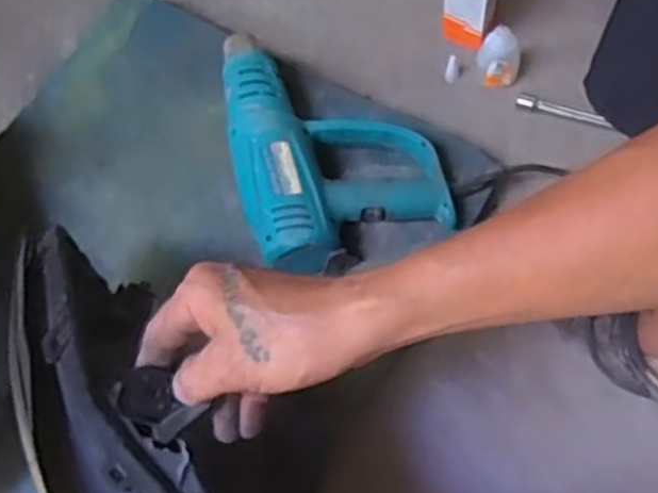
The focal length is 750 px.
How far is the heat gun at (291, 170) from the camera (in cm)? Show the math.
Edges: (268, 53), (268, 267)
Physical span ~ 20.3 cm
Span in the image = 267 - 53 = 214 px
Distance from the camera = focal length * physical span / span in the image = 750 * 20.3 / 214 = 71.1 cm
